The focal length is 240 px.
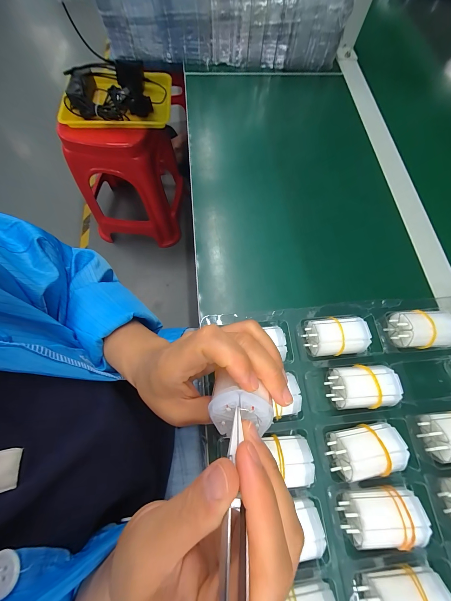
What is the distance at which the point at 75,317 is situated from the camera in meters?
0.24

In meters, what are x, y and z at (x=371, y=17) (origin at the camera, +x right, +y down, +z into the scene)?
(0.441, -0.856, 0.730)

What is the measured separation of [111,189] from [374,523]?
3.907 feet

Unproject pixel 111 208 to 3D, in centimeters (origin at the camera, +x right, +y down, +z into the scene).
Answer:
(-52.5, -42.2, 110.8)

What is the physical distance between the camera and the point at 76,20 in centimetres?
51.9

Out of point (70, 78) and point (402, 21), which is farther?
point (402, 21)

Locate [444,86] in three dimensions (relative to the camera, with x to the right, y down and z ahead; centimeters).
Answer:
(79.1, -77.4, 87.2)

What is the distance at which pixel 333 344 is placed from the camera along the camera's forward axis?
0.794 feet

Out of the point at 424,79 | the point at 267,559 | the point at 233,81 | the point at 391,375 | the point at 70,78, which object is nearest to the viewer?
the point at 267,559

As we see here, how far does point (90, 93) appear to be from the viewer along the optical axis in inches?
22.98

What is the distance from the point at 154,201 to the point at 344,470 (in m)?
0.85

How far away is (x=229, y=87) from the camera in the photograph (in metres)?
0.42

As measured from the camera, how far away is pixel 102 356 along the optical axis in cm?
24.3

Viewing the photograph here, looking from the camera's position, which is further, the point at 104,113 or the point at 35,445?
the point at 104,113

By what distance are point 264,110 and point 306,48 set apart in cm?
10.3

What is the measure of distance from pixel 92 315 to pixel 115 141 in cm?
60.1

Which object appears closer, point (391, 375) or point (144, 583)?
point (144, 583)

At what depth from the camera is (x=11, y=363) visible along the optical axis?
0.532 feet

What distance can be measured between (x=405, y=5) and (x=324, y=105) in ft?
2.17

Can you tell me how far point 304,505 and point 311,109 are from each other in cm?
59.7

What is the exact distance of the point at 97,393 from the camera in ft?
0.75

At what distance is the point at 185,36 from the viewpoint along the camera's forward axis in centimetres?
33.5

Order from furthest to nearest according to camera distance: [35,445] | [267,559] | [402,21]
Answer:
[402,21] > [35,445] > [267,559]
